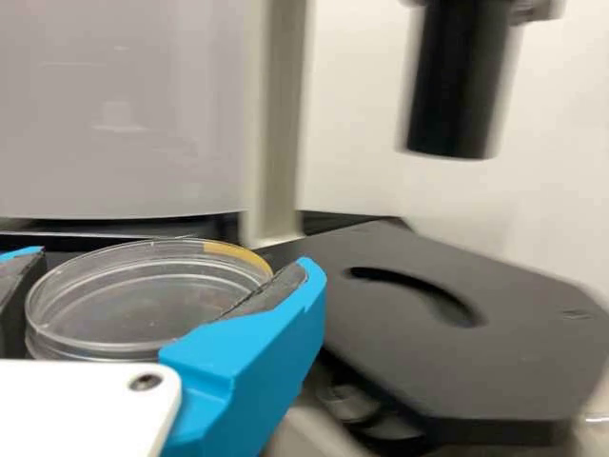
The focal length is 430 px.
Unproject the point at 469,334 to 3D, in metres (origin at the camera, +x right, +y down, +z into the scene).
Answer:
(0.076, 0.049, 0.198)

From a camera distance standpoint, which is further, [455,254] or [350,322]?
[455,254]

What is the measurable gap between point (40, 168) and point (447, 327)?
13.31 inches

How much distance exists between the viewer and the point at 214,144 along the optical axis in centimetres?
39.9

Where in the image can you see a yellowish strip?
[239, 253]

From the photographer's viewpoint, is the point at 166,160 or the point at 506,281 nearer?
the point at 506,281

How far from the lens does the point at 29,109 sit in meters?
0.339

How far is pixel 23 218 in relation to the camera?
36.7 centimetres

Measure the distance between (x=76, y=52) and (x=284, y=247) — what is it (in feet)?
0.751

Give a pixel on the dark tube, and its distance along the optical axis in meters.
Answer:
(458, 85), 0.195 meters

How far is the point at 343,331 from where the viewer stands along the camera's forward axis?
0.192m

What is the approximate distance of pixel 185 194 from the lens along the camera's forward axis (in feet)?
1.332

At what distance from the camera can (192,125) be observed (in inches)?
15.23

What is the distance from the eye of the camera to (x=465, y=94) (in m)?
0.196

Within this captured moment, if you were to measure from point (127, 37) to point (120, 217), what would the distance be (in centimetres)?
15.3

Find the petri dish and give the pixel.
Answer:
[143, 304]

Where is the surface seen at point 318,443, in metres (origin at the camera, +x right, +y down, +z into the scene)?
(0.008, 0.117, 0.234)

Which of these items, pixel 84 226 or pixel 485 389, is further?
pixel 84 226

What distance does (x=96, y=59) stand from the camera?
344 mm

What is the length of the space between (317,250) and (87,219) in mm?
228

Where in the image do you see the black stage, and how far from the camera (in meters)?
(420, 371), 0.170 meters
